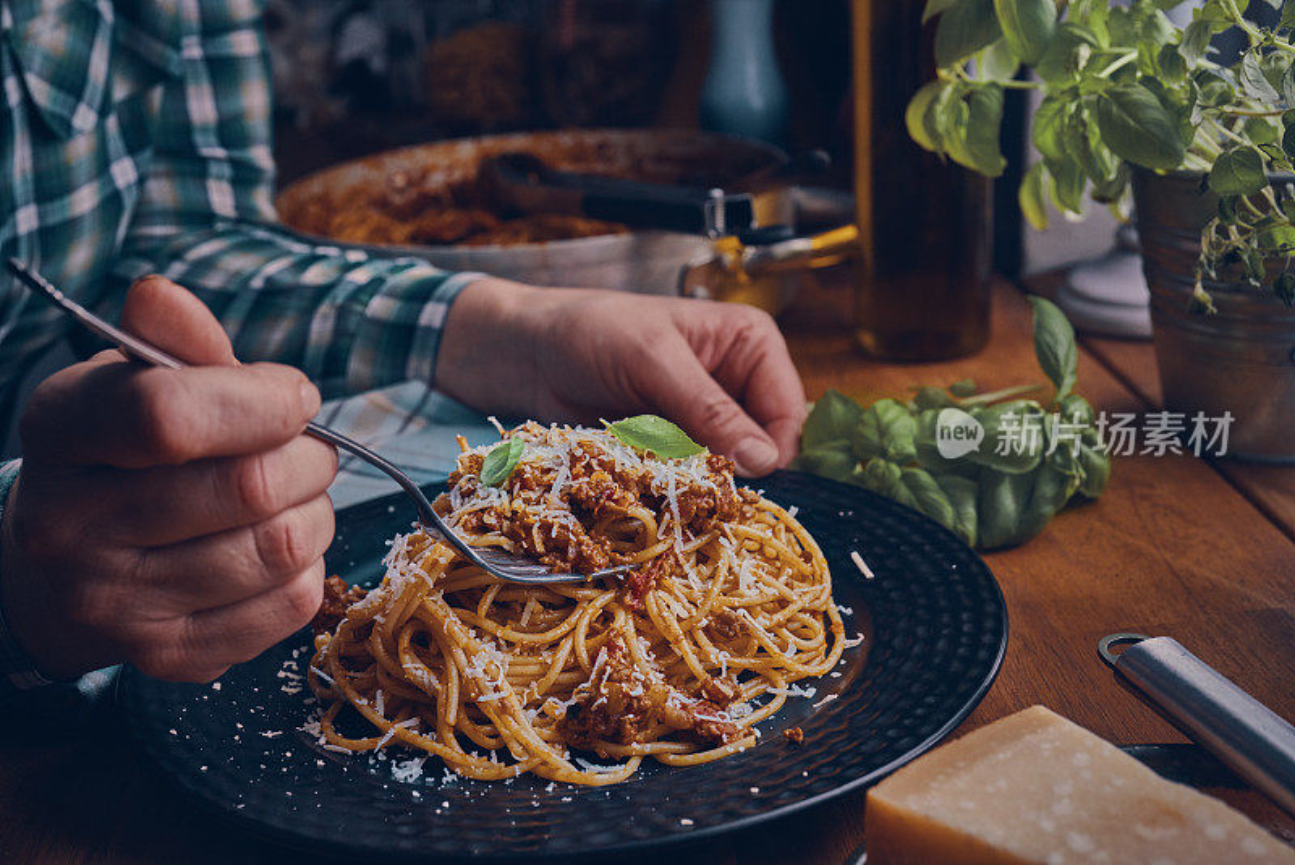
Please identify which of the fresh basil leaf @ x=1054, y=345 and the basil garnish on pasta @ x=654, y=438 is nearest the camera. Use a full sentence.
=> The fresh basil leaf @ x=1054, y=345 and the basil garnish on pasta @ x=654, y=438 differ in depth, and the closer of them is the basil garnish on pasta.
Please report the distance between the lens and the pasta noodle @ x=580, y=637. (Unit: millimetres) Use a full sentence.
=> Looking through the camera, the pasta noodle @ x=580, y=637 is about 617 mm away.
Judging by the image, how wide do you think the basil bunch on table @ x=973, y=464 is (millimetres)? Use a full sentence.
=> The real width of the basil bunch on table @ x=973, y=464 is roughly 115 mm.
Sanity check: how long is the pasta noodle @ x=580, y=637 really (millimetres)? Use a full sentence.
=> Measured along its longest side, the pasta noodle @ x=580, y=637 is about 182 mm.
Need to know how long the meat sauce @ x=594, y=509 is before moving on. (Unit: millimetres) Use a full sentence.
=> Lengthwise, the meat sauce @ x=594, y=509 comes in at around 108 mm.
